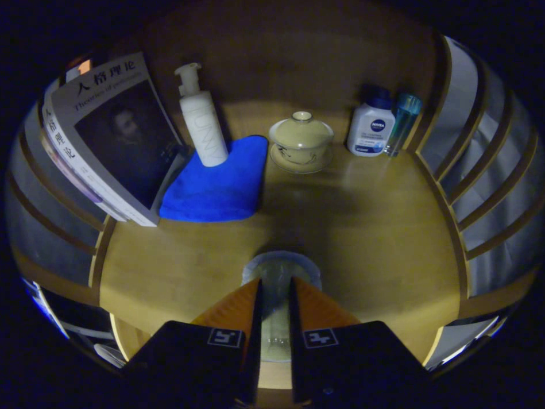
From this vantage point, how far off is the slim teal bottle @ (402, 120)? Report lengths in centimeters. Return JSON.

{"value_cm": 19.1}

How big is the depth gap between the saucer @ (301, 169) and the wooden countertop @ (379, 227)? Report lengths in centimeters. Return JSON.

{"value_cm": 4.4}

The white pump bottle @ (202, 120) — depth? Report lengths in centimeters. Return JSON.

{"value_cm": 19.9}

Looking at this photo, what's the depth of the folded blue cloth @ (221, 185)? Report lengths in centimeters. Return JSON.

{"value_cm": 22.8}

